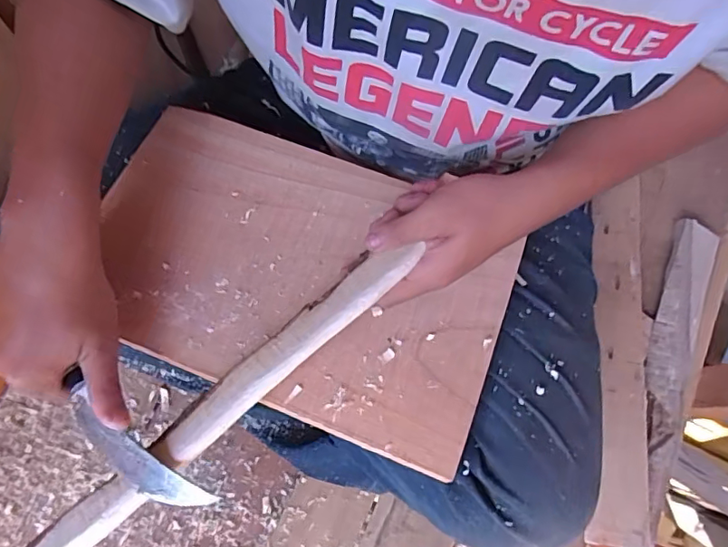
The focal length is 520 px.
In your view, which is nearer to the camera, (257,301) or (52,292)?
(52,292)

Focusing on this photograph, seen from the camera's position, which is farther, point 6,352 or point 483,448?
point 483,448

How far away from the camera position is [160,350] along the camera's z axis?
37.4cm

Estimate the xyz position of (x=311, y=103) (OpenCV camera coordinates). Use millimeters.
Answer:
(-42, -133, 410)

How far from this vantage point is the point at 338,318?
346mm

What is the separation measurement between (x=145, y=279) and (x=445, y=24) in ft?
0.903

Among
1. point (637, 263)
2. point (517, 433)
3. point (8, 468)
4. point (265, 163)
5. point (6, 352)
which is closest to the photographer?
point (6, 352)

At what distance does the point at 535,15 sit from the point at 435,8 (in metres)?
0.054

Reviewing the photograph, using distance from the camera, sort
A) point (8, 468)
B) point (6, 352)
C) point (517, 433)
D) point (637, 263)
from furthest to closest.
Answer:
point (637, 263)
point (8, 468)
point (517, 433)
point (6, 352)

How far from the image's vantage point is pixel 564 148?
13.87 inches

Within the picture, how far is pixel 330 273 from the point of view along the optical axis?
40.0cm

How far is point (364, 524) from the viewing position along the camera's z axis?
1.813ft

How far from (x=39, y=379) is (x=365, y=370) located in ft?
0.673

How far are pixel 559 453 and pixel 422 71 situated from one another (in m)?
0.273

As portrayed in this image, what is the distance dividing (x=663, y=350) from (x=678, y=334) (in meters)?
0.027

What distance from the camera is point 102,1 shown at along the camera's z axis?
33.7 cm

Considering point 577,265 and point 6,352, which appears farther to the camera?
point 577,265

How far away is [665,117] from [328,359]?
28.4cm

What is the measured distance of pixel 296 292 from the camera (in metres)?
0.396

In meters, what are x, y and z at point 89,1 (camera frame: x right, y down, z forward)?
(-0.174, -0.172, 0.330)

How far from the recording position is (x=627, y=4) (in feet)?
0.836

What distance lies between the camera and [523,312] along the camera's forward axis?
16.52 inches

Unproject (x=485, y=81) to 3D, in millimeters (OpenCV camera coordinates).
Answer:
(77, -121, 328)
